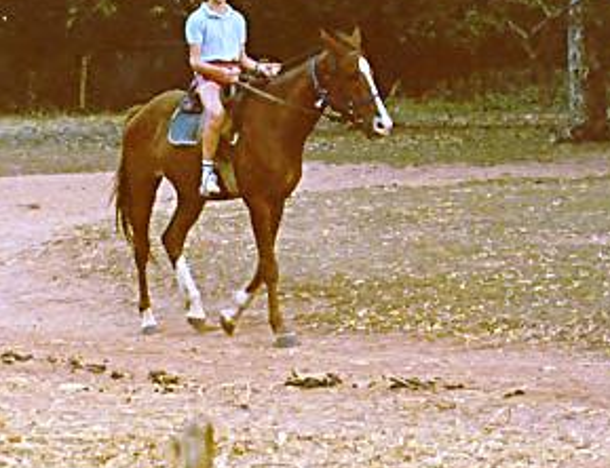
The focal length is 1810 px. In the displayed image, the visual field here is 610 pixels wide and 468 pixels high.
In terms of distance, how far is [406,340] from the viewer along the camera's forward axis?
906cm

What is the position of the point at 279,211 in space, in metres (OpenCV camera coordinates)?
(-0.13, -0.11, 9.11)

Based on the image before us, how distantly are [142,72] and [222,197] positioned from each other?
30.7 inches

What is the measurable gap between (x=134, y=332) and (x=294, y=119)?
1.43 metres

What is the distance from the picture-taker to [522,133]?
2024 centimetres

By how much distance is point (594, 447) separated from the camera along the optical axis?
5.21m

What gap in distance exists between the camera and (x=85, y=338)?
8.66 m

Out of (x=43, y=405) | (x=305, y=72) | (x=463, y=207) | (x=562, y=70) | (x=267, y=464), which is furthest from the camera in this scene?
(x=562, y=70)

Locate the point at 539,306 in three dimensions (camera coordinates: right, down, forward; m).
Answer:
(1.28, 0.40, 10.01)

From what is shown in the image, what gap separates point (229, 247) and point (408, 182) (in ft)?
14.3

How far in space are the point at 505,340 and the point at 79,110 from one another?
269cm

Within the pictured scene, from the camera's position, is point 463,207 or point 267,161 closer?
point 267,161

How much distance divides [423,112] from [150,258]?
7.09ft

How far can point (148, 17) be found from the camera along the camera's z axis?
29.8 feet

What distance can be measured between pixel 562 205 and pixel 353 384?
817cm

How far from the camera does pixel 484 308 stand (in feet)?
32.6

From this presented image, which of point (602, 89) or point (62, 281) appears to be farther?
point (602, 89)

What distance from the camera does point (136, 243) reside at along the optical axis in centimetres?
932

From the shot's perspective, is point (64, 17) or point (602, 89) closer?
point (64, 17)

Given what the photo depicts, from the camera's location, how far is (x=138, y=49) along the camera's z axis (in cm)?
926

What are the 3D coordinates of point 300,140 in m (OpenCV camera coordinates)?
(-0.02, -0.46, 8.83)

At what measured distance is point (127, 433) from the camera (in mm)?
4425

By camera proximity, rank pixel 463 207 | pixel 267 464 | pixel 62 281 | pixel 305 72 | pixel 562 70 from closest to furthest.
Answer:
pixel 267 464
pixel 305 72
pixel 62 281
pixel 463 207
pixel 562 70
